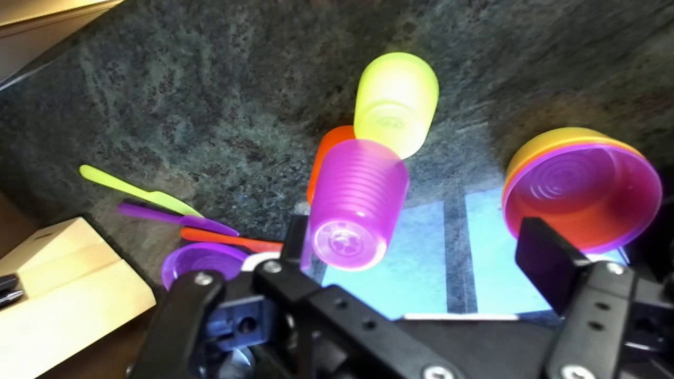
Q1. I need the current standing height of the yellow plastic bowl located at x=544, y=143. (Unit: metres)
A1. I'd say 0.048m.

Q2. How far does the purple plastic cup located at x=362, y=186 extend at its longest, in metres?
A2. It's 0.100m long.

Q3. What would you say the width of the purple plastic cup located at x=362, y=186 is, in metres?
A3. I'd put it at 0.063m.

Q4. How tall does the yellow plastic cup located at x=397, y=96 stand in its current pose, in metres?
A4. Its top is 0.084m up.

